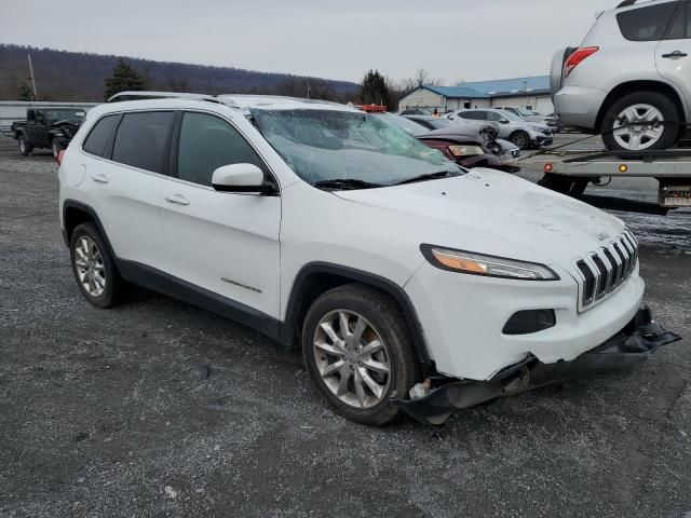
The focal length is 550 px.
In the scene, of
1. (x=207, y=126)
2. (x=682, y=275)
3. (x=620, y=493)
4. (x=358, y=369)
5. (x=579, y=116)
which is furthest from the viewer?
(x=579, y=116)

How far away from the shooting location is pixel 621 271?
302 cm

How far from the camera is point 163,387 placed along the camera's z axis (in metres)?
3.46

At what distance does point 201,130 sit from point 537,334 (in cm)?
252

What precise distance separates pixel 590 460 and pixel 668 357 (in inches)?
58.8

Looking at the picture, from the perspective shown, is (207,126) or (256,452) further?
(207,126)

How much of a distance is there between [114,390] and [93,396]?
13 cm

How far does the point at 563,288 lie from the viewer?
2516 millimetres

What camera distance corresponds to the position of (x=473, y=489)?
2.52 metres

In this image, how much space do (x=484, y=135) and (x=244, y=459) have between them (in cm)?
708

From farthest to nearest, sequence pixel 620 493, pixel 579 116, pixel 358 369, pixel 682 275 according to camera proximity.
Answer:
1. pixel 579 116
2. pixel 682 275
3. pixel 358 369
4. pixel 620 493

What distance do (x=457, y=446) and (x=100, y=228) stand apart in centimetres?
329

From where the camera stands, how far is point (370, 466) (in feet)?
8.79

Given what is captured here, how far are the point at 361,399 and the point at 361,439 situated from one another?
204 millimetres

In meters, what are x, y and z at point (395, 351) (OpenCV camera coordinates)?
(0.25, 0.45, 2.70)

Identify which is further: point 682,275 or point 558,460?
point 682,275

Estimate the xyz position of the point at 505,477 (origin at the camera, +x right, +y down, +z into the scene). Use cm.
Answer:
(75, 103, 259)

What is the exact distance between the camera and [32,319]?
4582 mm

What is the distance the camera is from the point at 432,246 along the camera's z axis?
2.57 metres

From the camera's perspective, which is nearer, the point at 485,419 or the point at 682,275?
the point at 485,419

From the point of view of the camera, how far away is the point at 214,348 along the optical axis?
4020 millimetres

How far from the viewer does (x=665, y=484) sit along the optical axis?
8.30 feet

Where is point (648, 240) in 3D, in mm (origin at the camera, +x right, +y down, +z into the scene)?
(3911, -244, 7129)
